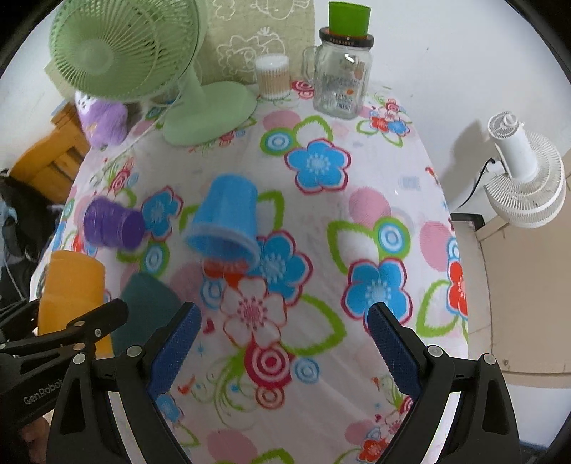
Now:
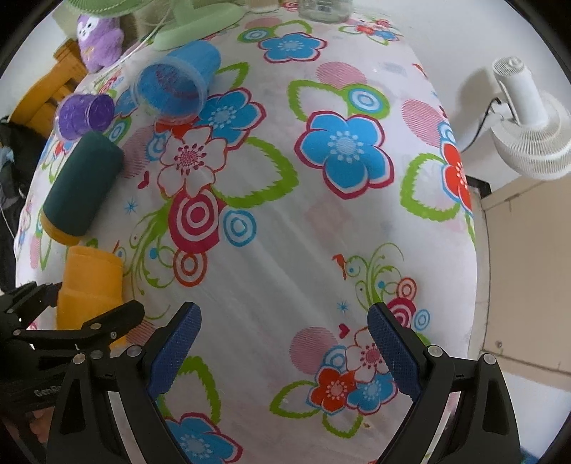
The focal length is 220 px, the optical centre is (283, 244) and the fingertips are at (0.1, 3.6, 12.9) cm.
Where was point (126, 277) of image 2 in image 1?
[209, 404]
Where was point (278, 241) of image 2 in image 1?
[335, 376]
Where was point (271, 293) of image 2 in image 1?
[332, 407]
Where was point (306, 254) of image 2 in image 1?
[354, 381]
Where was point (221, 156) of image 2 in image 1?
[282, 312]
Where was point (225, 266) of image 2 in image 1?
[299, 395]
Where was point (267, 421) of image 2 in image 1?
out of view
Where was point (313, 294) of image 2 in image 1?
[359, 403]
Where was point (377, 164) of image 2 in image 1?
[401, 304]
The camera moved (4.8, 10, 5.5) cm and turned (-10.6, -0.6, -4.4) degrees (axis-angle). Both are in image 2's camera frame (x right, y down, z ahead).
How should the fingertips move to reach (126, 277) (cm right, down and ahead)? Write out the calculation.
Match in image 1: (209, 404)
Lens distortion: too large to triangulate
Estimated depth ~ 15.5 cm
Right of the camera ~ -13.8 cm
Down from the camera ~ 2.9 cm
From the fingertips = (right, down, depth) - fingertips = (-13.8, 2.9, 15.5) - (0.1, 3.6, 12.9) = (-13.9, -0.7, 2.6) cm
Between the fingers? no
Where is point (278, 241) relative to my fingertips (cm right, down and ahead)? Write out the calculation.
Match in image 1: (335, 376)
Lens distortion: too large to triangulate
Estimated depth ~ 15.1 cm
Right of the camera = (x - centre x) * depth / focal length = (278 - 283) * 15.1 / 220 = -0.3 cm
Down from the camera = (y - centre y) * depth / focal length = (241 - 244) * 15.1 / 220 = -0.2 cm
From the fingertips = (right, down, depth) - fingertips = (-0.3, -0.2, 15.1) - (0.1, 3.6, 12.9) = (-0.4, -3.8, 2.2) cm
Between the fingers? no
